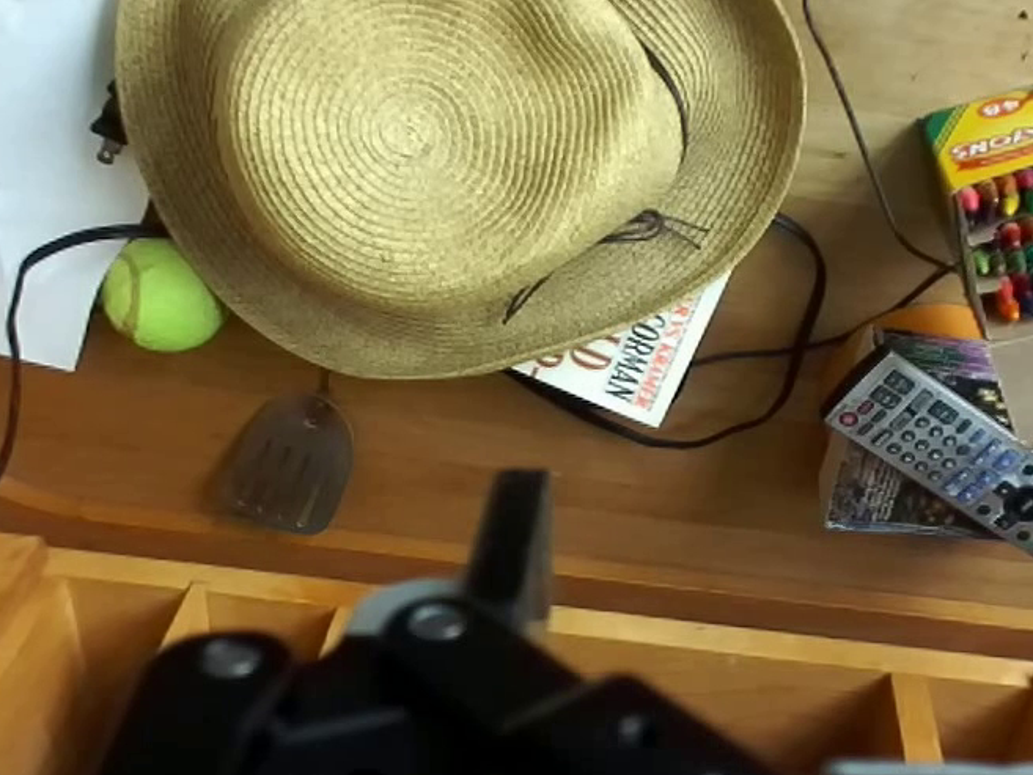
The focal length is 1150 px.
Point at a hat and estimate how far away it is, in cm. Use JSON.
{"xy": [459, 63], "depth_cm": 47.7}
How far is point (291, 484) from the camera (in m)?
0.68
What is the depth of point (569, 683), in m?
0.10
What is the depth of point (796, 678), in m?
0.57
